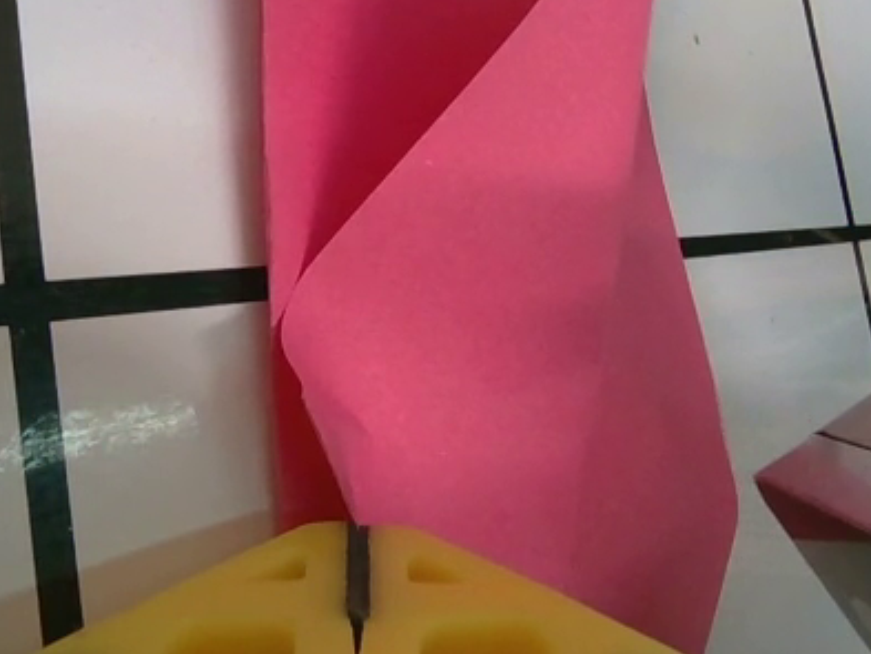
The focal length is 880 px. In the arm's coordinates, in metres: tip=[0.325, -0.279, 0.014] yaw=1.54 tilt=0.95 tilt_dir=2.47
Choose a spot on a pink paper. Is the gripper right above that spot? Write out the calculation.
Pink paper: at (506, 291)
Going straight down, the gripper lands at: (315, 565)
Gap right in the picture ≈ 0.018 m
Gap up in the picture ≈ 0.032 m
Picture right, in the arm's axes = (cos(yaw), sin(yaw)) = (cos(1.54), sin(1.54)) = (0.031, 1.000)
Picture up, in the arm's axes = (-sin(yaw), cos(yaw)) = (-1.000, 0.031)
Move = gap right × picture right + gap up × picture up = 0.018 × (0.031, 1.000) + 0.032 × (-1.000, 0.031) = (-0.031, 0.019) m
New position = tip + move = (0.325, -0.279) + (-0.031, 0.019) = (0.294, -0.260) m
Length of the move = √((-0.031)² + 0.019²) = 0.036 m
Lined up (within 0.02 m)? 0.036 ≥ 0.02, so no
